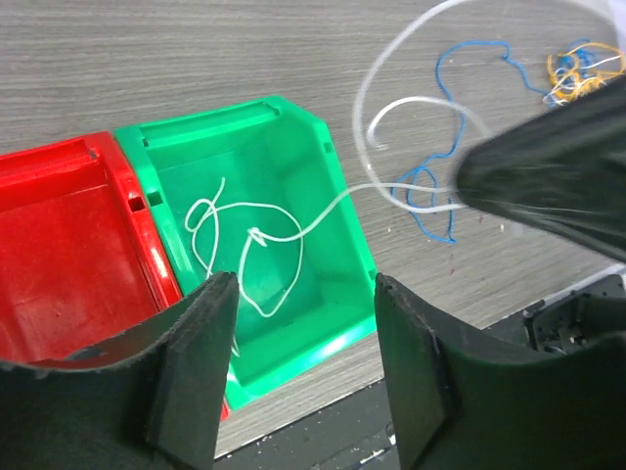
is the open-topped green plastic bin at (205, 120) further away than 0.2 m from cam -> yes
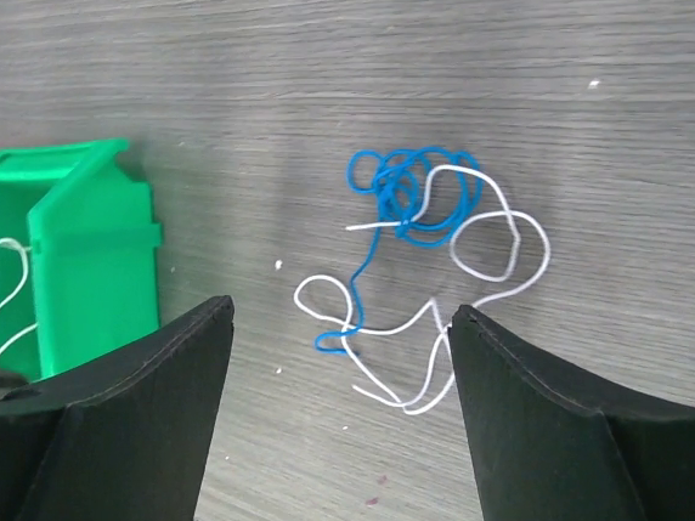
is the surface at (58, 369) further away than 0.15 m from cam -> yes
